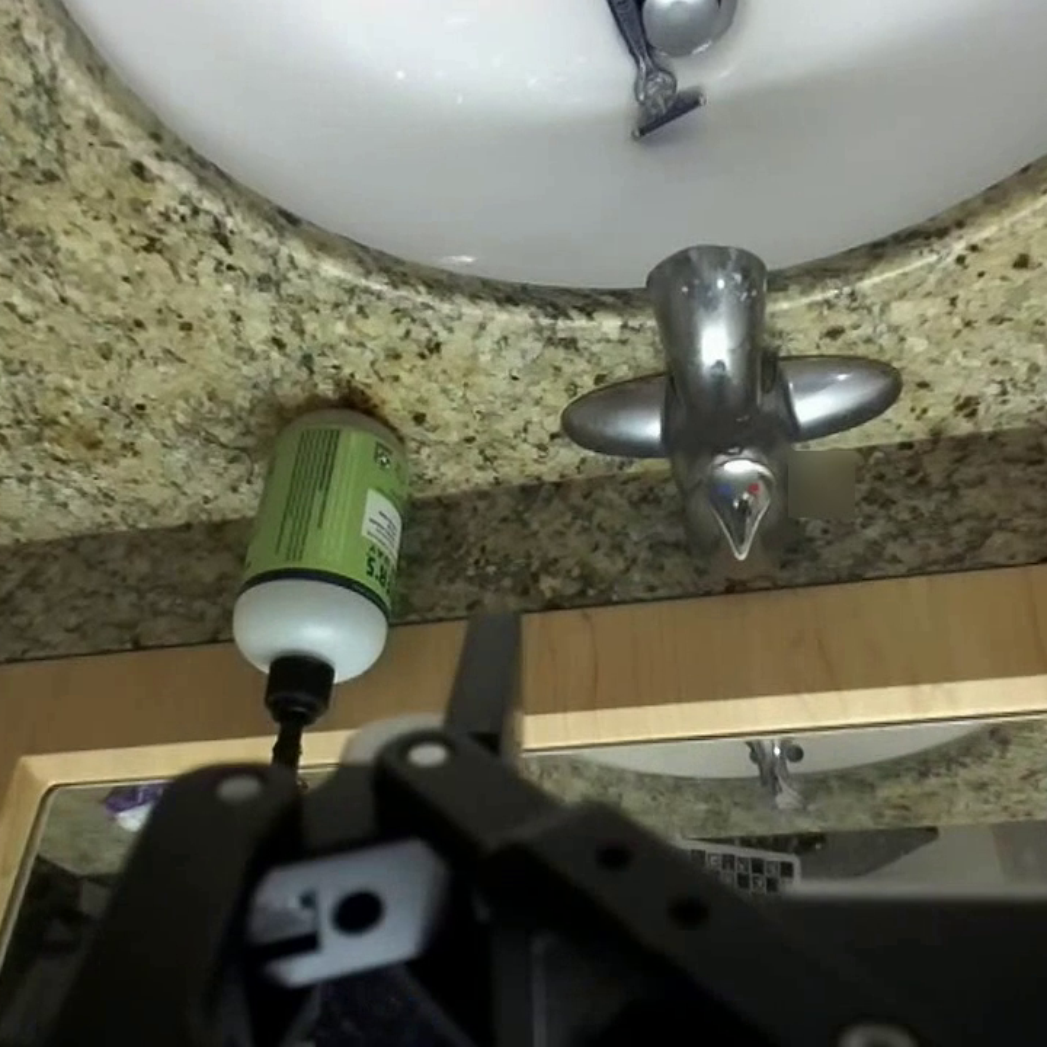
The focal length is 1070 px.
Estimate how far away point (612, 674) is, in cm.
48.2
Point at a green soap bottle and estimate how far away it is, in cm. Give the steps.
Pixel: (327, 511)
Opposite edges: (244, 574), (390, 598)
Size in pixels = √((390 − 244)² + (598 − 574)²) = 148 px
True size ≈ 6.2 cm
Distance from the camera = focal length × true size / size in pixels = 1070 × 6.2 / 148 = 44.8 cm
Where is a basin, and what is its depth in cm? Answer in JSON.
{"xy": [387, 131], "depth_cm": 43.7}
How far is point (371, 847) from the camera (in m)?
0.112
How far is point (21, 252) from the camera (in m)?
0.438
